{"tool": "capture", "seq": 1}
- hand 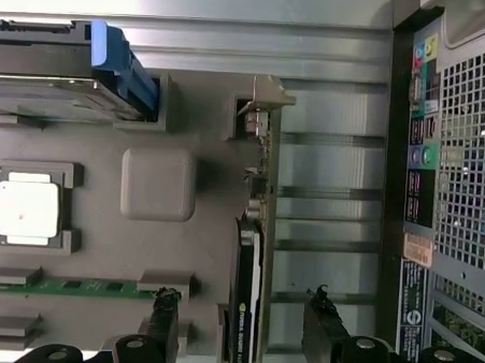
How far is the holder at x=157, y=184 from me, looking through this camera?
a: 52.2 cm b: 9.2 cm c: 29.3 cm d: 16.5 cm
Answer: d: 16.5 cm
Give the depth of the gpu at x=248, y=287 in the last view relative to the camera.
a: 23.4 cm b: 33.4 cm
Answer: a: 23.4 cm
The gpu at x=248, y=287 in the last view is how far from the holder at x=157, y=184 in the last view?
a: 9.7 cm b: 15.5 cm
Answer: a: 9.7 cm
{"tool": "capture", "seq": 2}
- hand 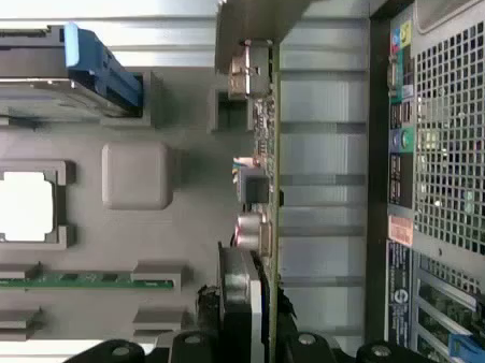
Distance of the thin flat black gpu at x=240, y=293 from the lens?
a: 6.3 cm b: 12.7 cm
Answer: b: 12.7 cm
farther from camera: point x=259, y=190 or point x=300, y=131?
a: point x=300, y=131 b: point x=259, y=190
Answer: a: point x=300, y=131
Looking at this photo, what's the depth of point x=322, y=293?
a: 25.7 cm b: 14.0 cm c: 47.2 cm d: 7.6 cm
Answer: a: 25.7 cm
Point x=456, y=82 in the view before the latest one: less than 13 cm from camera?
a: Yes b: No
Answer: b: No
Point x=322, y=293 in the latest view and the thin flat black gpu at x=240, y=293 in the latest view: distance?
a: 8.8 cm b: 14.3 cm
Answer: b: 14.3 cm
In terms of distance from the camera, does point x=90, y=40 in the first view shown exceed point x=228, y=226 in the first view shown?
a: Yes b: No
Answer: b: No
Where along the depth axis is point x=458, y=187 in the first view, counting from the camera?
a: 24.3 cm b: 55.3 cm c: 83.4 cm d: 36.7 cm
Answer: a: 24.3 cm
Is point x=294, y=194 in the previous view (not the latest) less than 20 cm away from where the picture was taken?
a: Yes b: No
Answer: b: No
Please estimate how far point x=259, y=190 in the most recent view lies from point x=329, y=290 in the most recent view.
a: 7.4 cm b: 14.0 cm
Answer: b: 14.0 cm
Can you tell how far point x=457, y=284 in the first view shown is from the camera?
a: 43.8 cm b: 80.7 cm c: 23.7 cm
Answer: c: 23.7 cm
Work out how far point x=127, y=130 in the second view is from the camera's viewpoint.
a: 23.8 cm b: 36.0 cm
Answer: a: 23.8 cm
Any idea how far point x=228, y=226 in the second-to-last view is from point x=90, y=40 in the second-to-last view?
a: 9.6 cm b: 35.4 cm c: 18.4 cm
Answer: c: 18.4 cm
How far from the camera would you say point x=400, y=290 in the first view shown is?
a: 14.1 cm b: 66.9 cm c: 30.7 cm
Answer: c: 30.7 cm
